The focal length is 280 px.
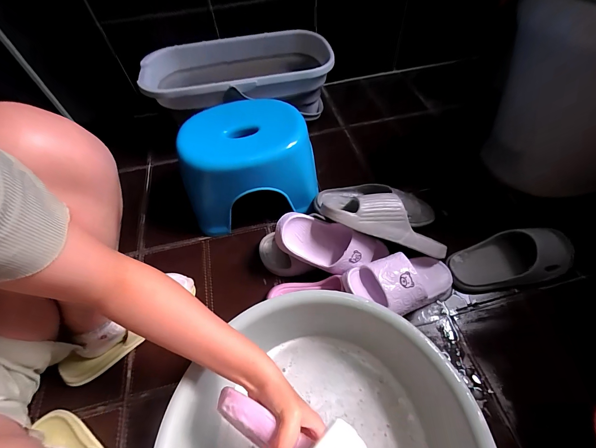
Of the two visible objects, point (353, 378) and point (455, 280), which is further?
point (455, 280)

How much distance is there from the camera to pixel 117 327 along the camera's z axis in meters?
0.478

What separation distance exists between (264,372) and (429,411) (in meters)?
0.279

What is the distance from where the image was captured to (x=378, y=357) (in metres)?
0.471

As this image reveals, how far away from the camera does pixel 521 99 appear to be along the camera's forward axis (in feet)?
2.189

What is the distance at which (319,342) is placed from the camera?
502 mm

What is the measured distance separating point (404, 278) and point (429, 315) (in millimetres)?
125

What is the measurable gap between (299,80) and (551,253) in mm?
699

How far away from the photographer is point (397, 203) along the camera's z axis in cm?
52.1

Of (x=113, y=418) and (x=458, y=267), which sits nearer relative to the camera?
(x=113, y=418)

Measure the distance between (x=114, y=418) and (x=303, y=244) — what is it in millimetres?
437

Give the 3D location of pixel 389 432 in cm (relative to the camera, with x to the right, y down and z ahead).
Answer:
(14.0, 31.9, 42.6)

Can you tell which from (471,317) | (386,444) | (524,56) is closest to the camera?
(386,444)

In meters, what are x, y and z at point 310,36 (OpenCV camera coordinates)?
(0.038, -0.569, 0.847)

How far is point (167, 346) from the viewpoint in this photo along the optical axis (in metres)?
0.328

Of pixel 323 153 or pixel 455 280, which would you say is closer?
pixel 455 280

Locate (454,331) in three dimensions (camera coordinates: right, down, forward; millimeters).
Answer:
(296, 203, 526)

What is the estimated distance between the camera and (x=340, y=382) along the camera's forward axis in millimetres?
470

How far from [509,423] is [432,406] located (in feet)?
0.489

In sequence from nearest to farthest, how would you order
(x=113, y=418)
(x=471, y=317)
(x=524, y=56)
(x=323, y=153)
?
(x=113, y=418) → (x=471, y=317) → (x=524, y=56) → (x=323, y=153)

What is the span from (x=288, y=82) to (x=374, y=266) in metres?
0.551

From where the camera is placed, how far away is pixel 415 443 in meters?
0.411

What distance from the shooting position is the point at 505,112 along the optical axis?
0.706 meters
